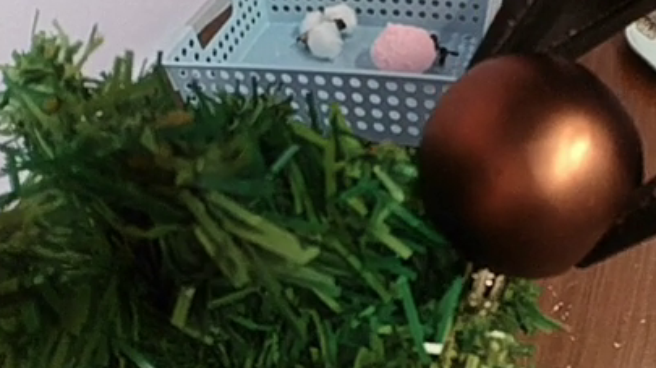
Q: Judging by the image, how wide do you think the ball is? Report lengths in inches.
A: 1.6 in
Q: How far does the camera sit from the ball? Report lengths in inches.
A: 3.7 in
